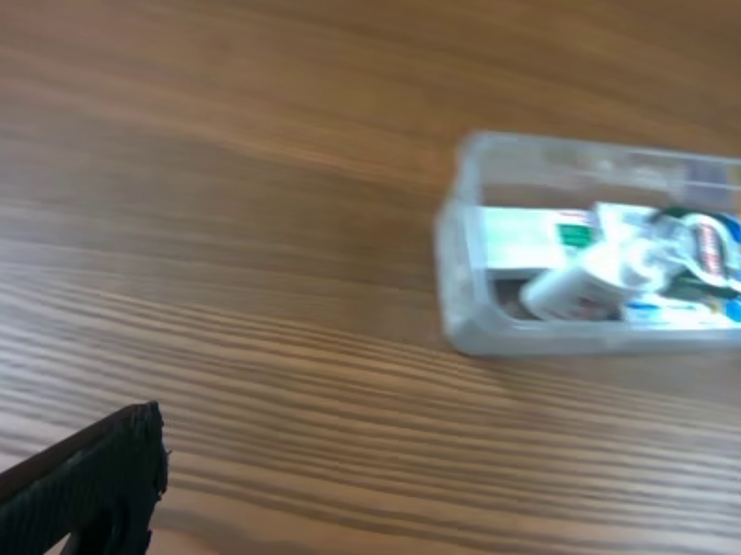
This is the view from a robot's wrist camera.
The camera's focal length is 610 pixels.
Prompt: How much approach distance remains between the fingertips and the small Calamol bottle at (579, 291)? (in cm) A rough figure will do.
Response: ~25 centimeters

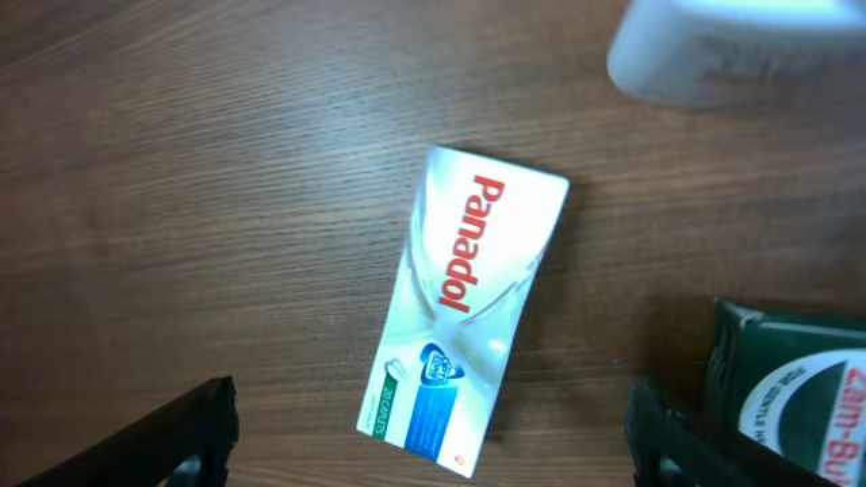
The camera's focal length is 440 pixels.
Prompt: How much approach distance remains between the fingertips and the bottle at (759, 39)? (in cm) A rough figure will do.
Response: ~9 centimeters

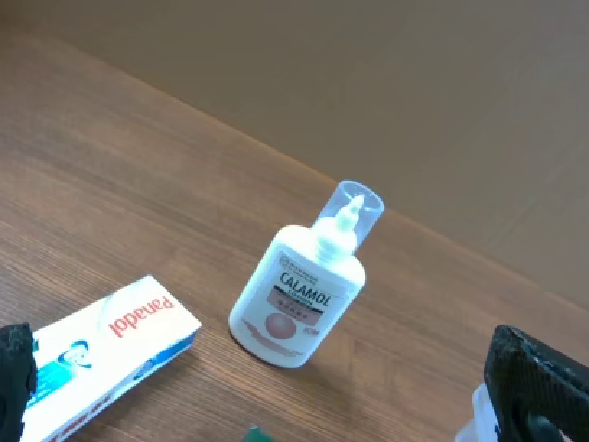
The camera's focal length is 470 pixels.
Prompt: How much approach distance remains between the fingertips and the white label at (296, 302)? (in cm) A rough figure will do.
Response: ~16 centimeters

